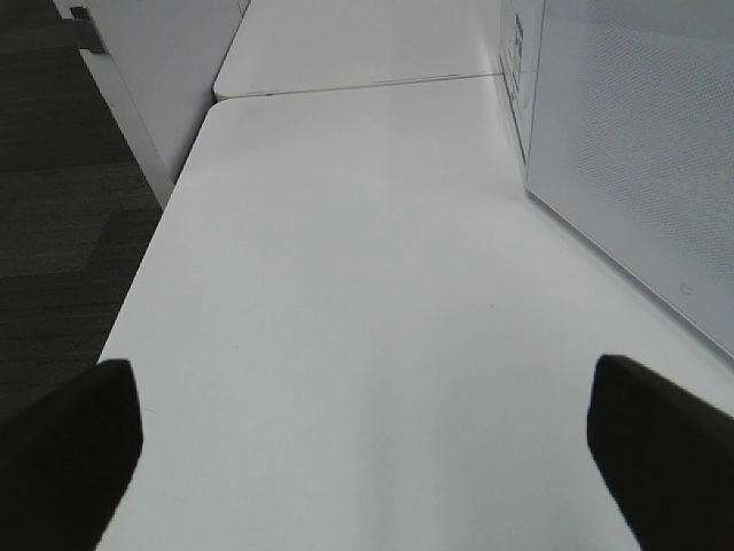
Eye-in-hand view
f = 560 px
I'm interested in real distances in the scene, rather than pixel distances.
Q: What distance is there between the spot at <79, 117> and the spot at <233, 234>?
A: Close to 196.9 centimetres.
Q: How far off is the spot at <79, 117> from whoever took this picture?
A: Maybe 219.1 centimetres.
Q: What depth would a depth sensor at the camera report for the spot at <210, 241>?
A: It's roughly 54.5 centimetres from the lens.
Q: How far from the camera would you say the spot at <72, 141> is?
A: The spot at <72, 141> sits about 207.1 centimetres away.
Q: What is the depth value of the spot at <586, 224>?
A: Looks like 46.9 centimetres.
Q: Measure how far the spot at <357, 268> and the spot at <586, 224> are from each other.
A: That's roughly 19.5 centimetres.
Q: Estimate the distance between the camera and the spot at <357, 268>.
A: The depth is 49.7 centimetres.
